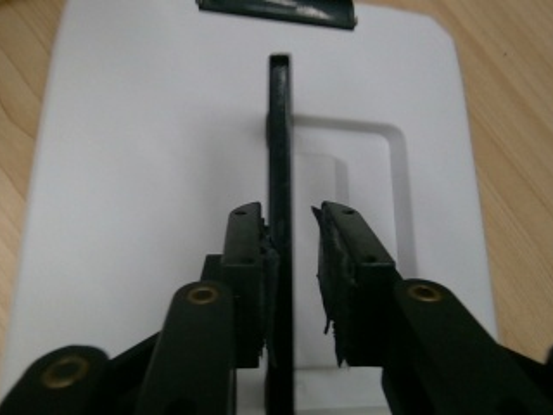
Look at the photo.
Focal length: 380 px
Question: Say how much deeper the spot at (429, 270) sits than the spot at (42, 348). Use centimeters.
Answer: 3.7 centimeters

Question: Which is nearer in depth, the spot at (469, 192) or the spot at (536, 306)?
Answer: the spot at (469, 192)

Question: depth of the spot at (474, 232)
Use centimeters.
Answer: 16.0 centimeters

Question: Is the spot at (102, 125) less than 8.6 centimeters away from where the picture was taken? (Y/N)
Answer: N

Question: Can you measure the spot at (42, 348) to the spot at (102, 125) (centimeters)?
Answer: 7.8 centimeters

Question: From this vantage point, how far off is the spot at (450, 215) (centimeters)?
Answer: 15.9 centimeters

